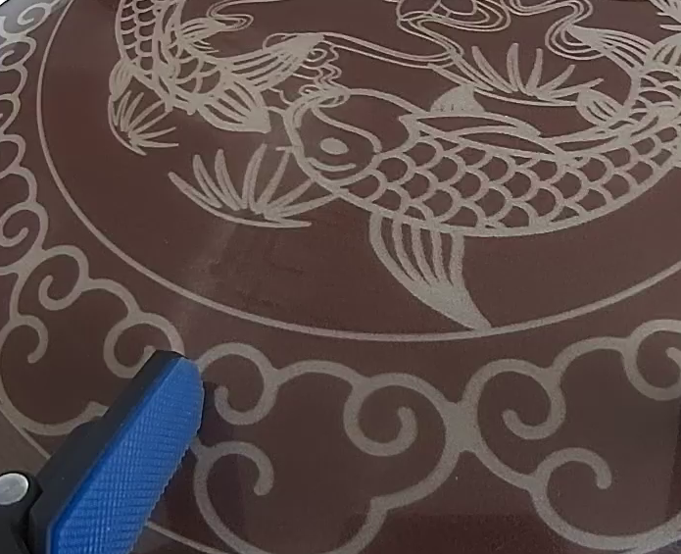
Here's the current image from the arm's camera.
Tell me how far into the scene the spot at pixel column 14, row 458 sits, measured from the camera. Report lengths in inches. 4.8 inches
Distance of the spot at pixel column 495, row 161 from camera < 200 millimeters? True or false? True
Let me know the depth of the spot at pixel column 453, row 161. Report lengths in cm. 14.0 centimeters
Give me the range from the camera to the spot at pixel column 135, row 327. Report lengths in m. 0.133 meters
